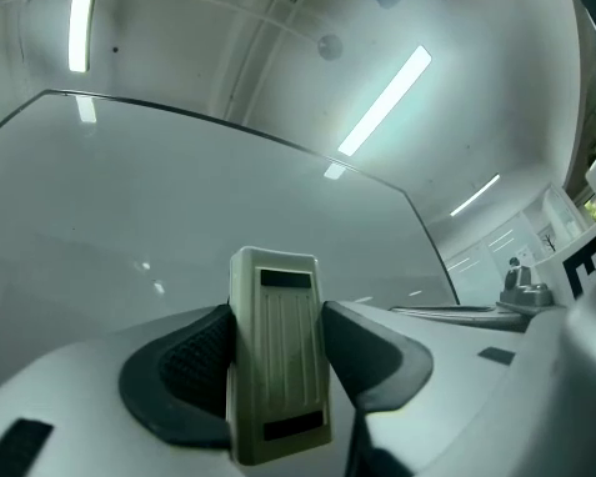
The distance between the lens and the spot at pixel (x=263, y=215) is 29.8 centimetres.
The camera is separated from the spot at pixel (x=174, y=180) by 24.5 centimetres.
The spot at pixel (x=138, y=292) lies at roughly 15.6 centimetres from the camera.
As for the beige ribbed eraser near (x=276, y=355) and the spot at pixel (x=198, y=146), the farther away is the spot at pixel (x=198, y=146).
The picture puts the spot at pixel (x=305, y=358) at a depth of 10.9 centimetres.
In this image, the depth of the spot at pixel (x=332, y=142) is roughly 256.8 centimetres.
